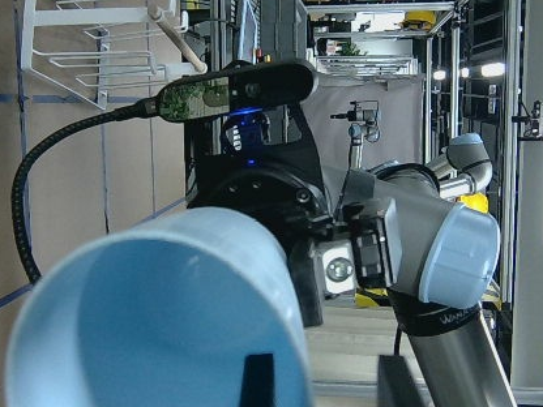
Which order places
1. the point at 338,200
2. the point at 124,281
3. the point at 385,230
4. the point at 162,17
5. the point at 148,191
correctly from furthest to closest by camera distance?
the point at 148,191 → the point at 162,17 → the point at 338,200 → the point at 385,230 → the point at 124,281

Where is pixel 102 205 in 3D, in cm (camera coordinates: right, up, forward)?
(-27.7, -0.3, 100.2)

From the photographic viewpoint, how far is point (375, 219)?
0.23m

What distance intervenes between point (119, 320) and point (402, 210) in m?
0.25

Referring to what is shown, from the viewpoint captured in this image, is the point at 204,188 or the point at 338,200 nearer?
the point at 204,188

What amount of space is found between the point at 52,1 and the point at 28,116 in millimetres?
172

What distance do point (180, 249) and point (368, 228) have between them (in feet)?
0.23

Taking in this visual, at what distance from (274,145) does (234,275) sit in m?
0.12

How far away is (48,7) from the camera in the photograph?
31.71 inches

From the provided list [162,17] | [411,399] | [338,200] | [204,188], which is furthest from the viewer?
[162,17]

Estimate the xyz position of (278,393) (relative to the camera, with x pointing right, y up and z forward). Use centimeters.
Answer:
(0.2, -5.3, 17.4)

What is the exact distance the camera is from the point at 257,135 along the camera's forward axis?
31.4 centimetres

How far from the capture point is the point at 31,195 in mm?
784

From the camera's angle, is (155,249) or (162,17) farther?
(162,17)

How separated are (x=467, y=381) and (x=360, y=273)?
356 millimetres

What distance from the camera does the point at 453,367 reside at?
532 mm

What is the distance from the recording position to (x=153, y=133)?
4.034ft

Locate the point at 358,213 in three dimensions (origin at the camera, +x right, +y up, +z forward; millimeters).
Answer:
(36, -4, 251)

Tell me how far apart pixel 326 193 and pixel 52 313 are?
25.1 cm

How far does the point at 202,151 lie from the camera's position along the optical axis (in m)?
0.32

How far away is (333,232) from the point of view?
259 mm

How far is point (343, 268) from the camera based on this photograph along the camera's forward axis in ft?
0.76

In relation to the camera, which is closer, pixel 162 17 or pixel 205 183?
pixel 205 183
